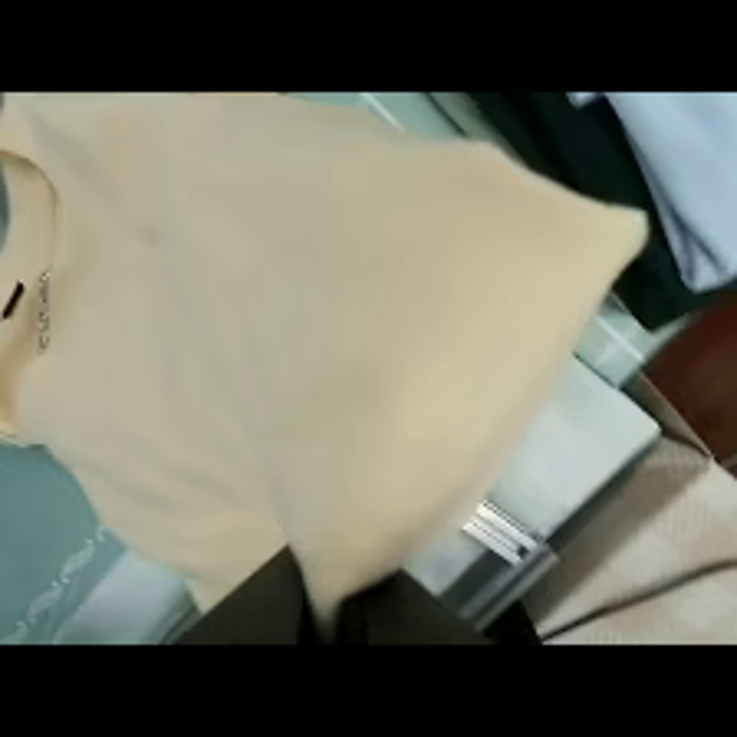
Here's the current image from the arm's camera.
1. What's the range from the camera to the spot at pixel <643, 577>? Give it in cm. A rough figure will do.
Around 55 centimeters.
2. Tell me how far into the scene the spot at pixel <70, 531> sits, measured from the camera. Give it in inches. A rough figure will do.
Around 18 inches.
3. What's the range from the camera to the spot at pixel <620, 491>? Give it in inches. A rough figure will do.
Around 20 inches.
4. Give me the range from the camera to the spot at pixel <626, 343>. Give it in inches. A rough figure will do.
Around 19 inches.
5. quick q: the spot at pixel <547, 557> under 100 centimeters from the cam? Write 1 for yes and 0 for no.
1
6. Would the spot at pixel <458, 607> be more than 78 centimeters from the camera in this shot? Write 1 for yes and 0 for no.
0
